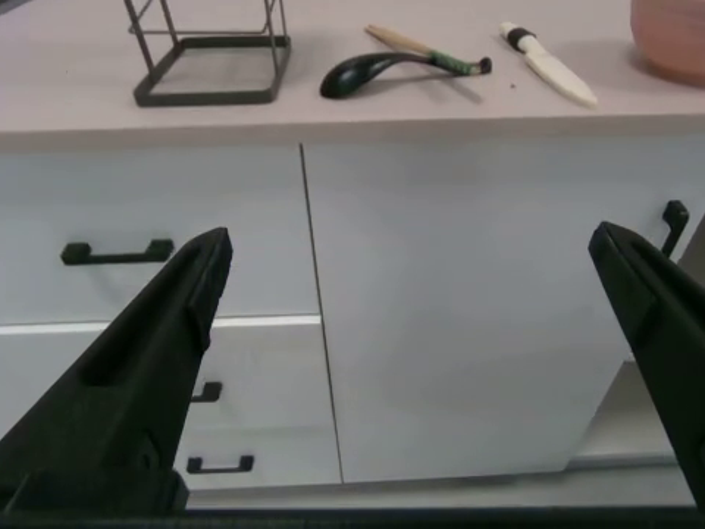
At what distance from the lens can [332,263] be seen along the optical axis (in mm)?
494

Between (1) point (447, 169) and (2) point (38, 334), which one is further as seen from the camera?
(2) point (38, 334)

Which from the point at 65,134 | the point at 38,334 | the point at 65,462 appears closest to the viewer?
the point at 65,462

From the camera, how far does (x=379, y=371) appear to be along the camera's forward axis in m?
0.618

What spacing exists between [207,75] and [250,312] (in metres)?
0.246

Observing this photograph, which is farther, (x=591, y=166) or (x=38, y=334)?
(x=38, y=334)

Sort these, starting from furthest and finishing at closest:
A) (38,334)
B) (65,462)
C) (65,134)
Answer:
(38,334), (65,134), (65,462)

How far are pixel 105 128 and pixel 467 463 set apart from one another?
0.718m

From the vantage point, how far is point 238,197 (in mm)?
443

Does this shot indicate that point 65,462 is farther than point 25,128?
No

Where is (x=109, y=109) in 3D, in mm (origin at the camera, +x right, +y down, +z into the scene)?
(-206, -131, 419)

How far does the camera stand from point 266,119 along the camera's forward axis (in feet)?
1.287

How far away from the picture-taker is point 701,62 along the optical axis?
15.70 inches

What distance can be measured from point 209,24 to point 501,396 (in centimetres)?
62.2

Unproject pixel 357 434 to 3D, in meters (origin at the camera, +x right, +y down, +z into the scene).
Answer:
(0.008, 0.256, 0.720)

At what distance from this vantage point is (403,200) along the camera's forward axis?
44.3 centimetres

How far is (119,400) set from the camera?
78 mm

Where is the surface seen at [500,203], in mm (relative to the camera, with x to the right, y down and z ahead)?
(139, -57, 446)

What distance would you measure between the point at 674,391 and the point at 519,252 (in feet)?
1.348

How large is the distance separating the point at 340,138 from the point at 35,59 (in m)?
0.367

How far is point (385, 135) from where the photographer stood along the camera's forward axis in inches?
15.36

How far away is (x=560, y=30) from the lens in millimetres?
563

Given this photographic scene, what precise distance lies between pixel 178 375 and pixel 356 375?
53.9 cm
